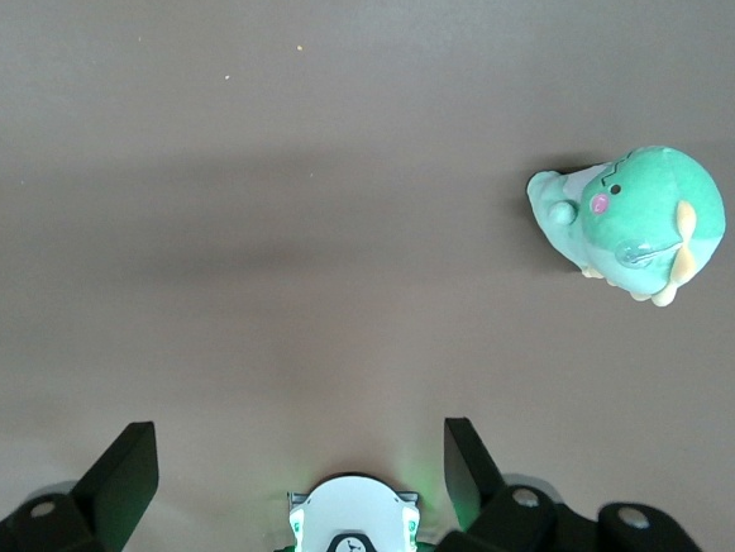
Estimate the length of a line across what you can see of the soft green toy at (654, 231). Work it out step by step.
Physical size ≈ 12.9 cm
Opposite edges: (587, 169), (698, 271)
Size in the image = √((698 - 587)² + (271 - 169)²) = 151 px
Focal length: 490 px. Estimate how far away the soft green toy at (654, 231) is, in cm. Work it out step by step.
Depth = focal length · physical size / size in the image = 490 · 12.9 / 151 = 41.9 cm
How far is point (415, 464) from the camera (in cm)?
68.8
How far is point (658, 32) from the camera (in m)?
0.489
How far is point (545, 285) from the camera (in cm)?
58.7
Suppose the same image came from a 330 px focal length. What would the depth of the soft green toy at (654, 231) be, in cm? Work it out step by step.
Depth = focal length · physical size / size in the image = 330 · 12.9 / 151 = 28.2 cm
